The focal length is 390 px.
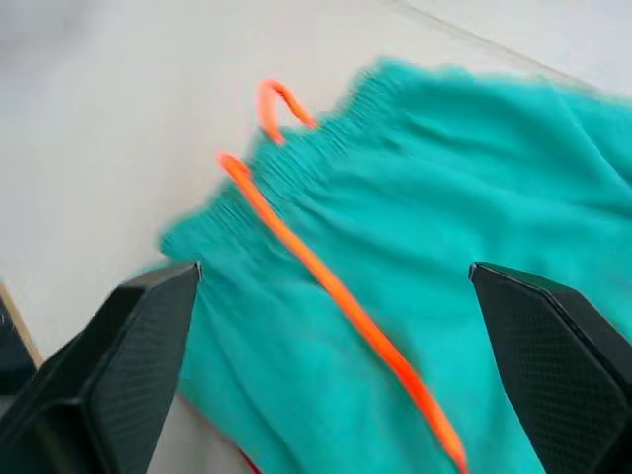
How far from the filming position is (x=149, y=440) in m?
0.072

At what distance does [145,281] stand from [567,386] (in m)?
0.080

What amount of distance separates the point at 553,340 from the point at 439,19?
0.382 m

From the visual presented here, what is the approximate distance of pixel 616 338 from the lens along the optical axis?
6.2 cm

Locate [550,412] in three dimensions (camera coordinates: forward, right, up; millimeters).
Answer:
(69, 42, -32)

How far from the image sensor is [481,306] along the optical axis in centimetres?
10.1

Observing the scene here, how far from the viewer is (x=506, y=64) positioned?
319 mm

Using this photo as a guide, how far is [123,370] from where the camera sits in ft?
0.205

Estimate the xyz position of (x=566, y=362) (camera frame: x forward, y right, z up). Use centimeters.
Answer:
(6.5, 4.2, -2.2)

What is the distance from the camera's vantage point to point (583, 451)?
61 mm

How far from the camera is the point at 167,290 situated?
8.1 centimetres

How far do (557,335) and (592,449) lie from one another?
1.8 centimetres

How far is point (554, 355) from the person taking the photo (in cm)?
6.8

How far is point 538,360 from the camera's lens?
0.073 m

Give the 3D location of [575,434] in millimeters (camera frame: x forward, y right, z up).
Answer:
(63, 43, -33)

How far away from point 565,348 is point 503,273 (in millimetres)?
26
